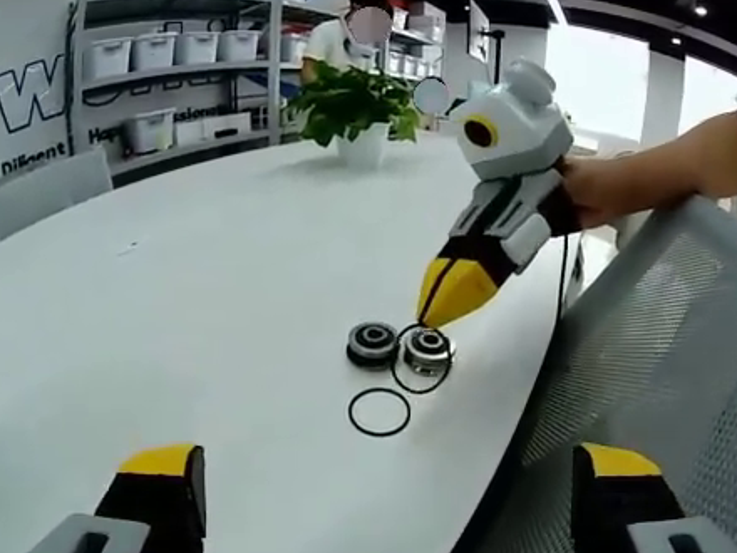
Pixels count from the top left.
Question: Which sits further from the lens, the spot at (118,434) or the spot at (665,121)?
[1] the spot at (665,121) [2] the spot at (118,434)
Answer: 1

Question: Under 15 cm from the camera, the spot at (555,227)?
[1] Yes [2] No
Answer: 2

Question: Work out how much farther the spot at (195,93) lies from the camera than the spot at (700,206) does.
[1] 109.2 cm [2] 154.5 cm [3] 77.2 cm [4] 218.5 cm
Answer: 4

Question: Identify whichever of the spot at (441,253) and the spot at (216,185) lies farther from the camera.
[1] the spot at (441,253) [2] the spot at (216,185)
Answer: 2

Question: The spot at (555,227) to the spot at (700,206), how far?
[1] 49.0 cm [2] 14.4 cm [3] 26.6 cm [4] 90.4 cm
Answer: 2

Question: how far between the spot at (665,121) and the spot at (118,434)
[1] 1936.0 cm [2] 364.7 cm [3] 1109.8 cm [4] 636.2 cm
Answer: 4

